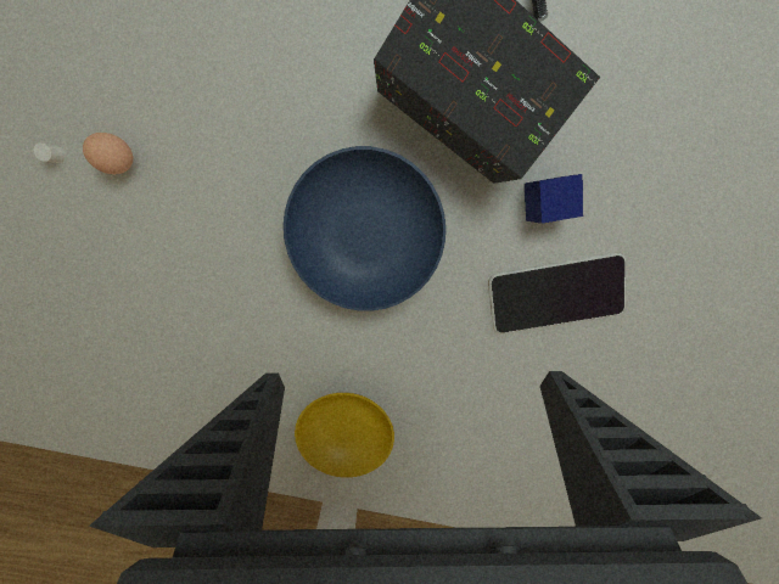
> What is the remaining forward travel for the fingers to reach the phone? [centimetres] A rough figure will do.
21 centimeters
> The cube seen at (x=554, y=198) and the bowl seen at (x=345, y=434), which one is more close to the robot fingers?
the cube
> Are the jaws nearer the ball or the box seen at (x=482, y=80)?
the box
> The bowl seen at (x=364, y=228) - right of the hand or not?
no
